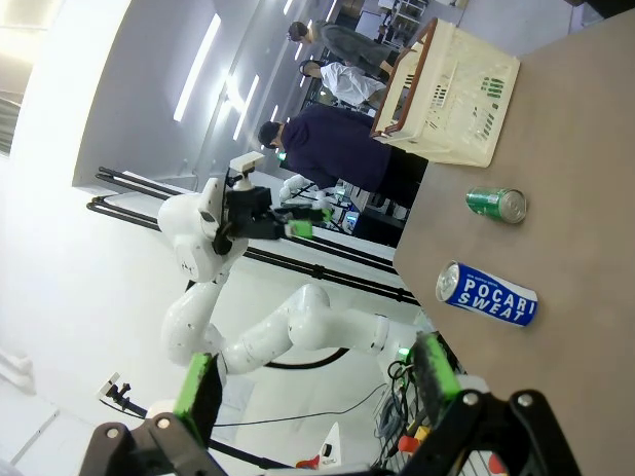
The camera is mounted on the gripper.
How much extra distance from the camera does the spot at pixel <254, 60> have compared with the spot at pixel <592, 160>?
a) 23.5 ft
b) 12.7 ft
b
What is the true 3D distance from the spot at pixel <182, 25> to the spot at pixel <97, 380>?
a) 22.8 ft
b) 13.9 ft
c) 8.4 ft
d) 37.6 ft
c
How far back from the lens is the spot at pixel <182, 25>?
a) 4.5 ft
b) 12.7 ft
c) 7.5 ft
c
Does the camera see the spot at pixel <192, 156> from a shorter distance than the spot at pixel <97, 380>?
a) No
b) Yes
a
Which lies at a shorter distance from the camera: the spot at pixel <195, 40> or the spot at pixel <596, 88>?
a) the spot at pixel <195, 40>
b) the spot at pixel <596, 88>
b
